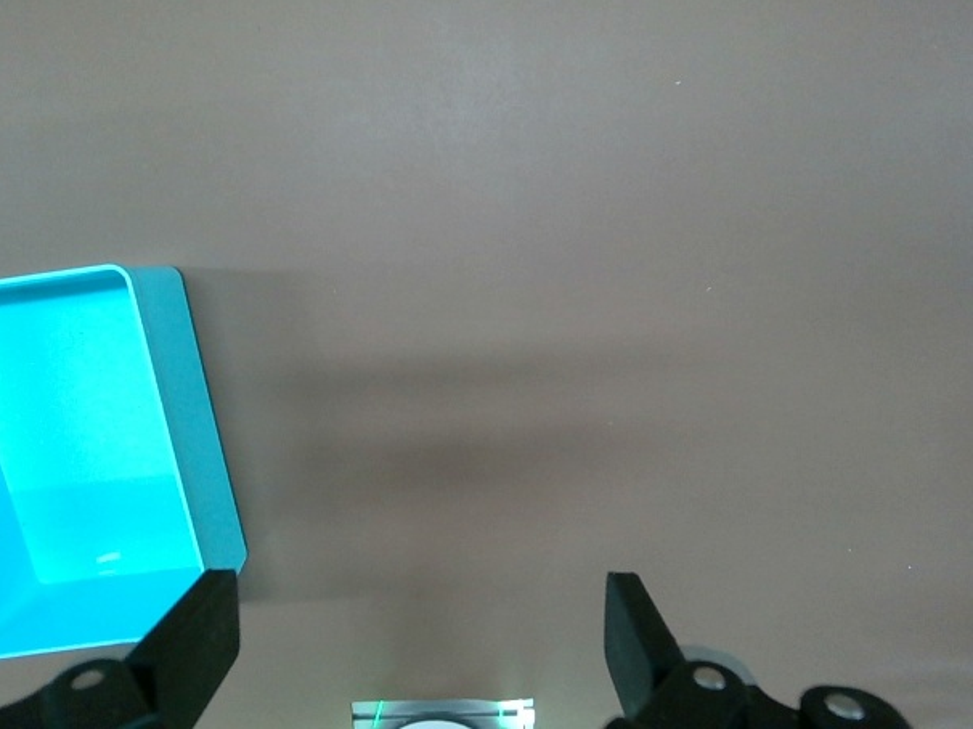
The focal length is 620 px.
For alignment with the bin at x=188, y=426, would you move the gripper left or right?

Confirmed: left.

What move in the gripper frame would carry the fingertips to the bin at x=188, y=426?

Move 22.9 centimeters left, 3.6 centimeters down and 37.0 centimeters forward.

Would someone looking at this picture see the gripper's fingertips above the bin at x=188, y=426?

No.

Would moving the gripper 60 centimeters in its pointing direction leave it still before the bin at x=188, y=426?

no

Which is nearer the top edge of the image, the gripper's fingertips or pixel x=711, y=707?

The gripper's fingertips are nearer the top of the image than pixel x=711, y=707.

